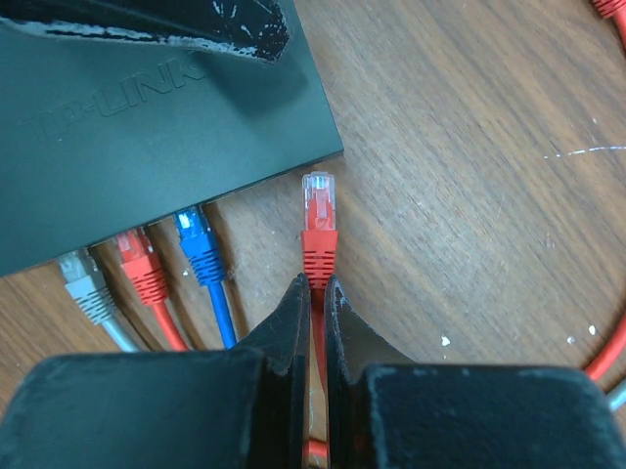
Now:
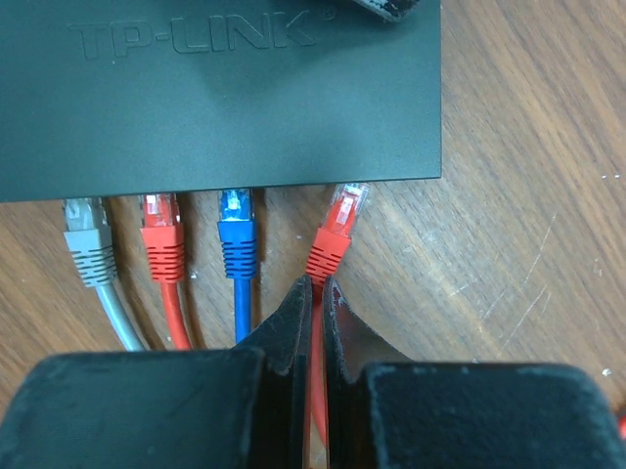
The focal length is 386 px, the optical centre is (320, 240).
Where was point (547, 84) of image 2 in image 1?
[482, 78]
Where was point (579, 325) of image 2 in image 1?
[539, 297]
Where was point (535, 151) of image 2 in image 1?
[478, 139]
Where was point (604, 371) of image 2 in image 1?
[569, 339]
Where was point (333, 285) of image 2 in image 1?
on the gripper
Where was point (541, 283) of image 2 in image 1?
[498, 260]
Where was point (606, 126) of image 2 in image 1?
[542, 111]
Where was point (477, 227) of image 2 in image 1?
[432, 212]
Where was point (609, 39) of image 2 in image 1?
[535, 33]
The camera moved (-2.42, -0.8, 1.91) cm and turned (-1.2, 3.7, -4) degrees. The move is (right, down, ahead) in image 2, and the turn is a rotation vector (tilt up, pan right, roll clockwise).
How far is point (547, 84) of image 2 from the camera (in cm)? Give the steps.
In image 1: (482, 78)
Lens distortion: small
With the camera's turn undone = (482, 78) rotated by (1.2, -3.7, 4) degrees = (466, 83)
Shift in x = 466 - 547 = -81 px
Pixels from centre = 466 - 320 = 146 px
Depth = (focal length × move right - pixels from centre × move ahead) / shift = (386 × (-2.42) - 146 × 1.91) / (-81) = (-934.12 - 278.86) / (-81) = -1212.98 / (-81) = 15.0 cm
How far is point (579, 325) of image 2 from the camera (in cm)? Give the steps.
In image 1: (539, 297)
Lens distortion: small
With the camera's turn undone = (539, 297) rotated by (1.2, -3.7, 4) degrees = (503, 301)
Shift in x = 503 - 579 = -76 px
Pixels from centre = 503 - 320 = 183 px
Depth = (focal length × move right - pixels from centre × move ahead) / shift = (386 × (-2.42) - 183 × 1.91) / (-76) = (-934.12 - 349.53) / (-76) = -1283.65 / (-76) = 16.9 cm
